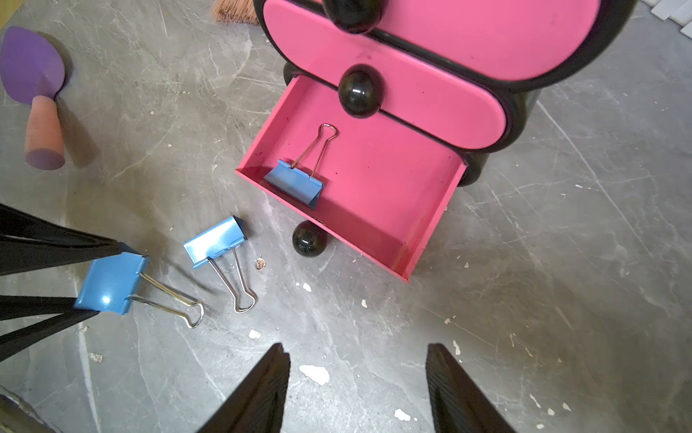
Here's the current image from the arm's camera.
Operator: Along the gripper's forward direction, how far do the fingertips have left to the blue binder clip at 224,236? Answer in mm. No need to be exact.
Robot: about 130 mm
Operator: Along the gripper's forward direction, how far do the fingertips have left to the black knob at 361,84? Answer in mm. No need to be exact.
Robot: about 108 mm
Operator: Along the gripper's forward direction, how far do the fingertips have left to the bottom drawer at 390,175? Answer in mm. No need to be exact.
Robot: about 166 mm
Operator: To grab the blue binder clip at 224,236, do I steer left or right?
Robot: left
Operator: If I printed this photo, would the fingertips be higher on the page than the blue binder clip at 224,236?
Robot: no
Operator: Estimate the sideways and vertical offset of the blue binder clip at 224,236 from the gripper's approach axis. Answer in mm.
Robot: left by 119 mm; down by 27 mm
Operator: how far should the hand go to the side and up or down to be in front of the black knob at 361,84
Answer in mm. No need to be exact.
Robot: right by 4 mm; up by 89 mm
